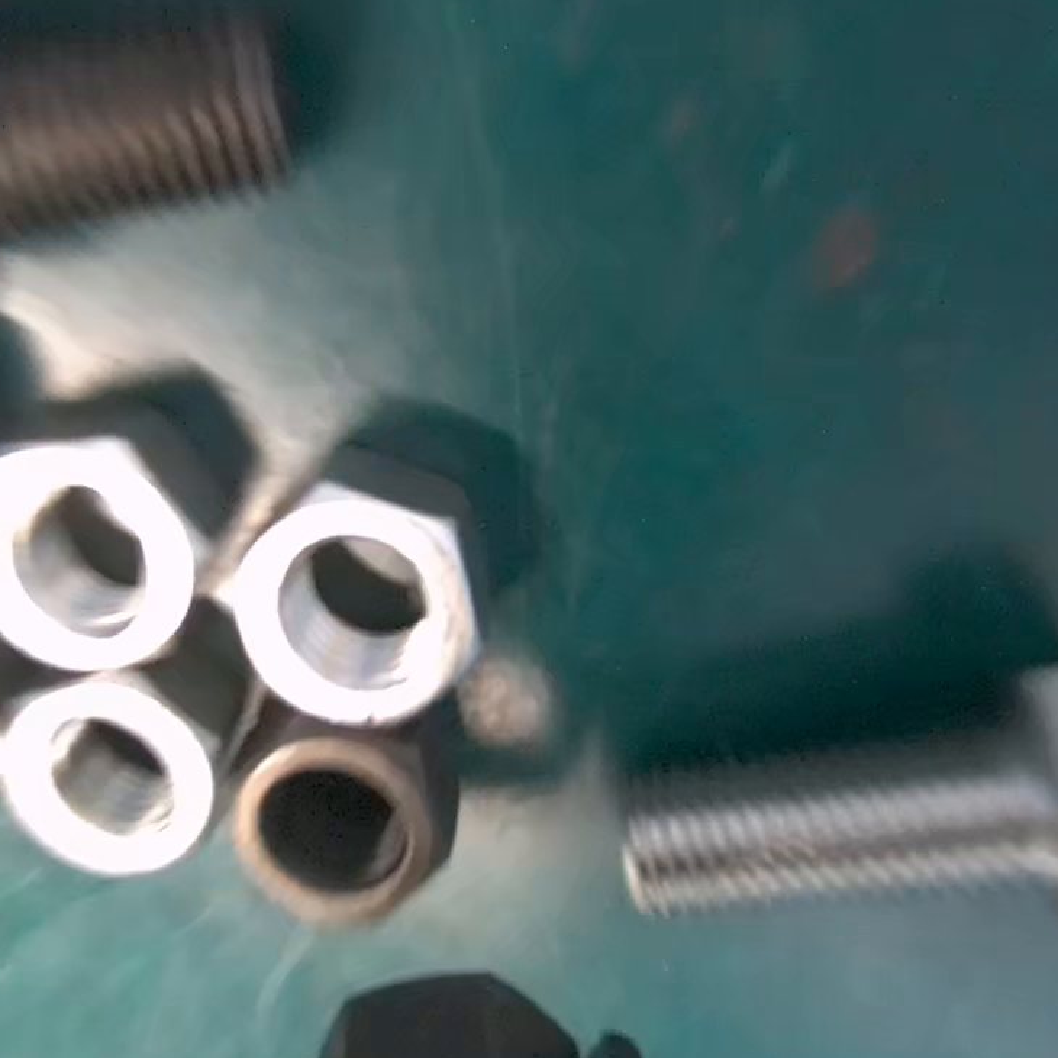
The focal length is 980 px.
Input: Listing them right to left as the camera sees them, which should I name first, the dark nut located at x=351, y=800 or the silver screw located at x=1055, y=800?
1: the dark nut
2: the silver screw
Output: 2
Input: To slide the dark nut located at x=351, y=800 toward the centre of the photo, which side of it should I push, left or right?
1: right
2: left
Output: 2
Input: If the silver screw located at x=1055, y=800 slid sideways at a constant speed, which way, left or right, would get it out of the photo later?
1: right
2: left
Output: 2
